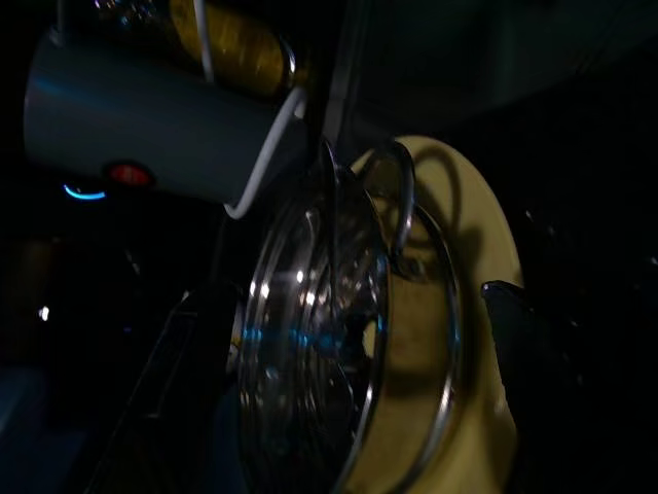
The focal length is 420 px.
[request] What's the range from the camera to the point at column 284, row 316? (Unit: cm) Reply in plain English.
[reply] The camera sees the point at column 284, row 316 at a depth of 26.8 cm.
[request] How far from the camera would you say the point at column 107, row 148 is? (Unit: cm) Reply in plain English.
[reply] The point at column 107, row 148 appears at a camera distance of 36.9 cm.
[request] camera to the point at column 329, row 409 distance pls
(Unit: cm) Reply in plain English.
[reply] The point at column 329, row 409 appears at a camera distance of 21.2 cm.
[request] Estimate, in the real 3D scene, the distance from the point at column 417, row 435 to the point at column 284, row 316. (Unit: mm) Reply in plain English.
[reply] The point at column 284, row 316 lies at a distance from the point at column 417, row 435 of about 132 mm.
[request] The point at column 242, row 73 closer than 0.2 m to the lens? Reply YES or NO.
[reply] NO.
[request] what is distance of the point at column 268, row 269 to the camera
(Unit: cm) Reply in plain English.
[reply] The camera is separated from the point at column 268, row 269 by 27.2 cm.
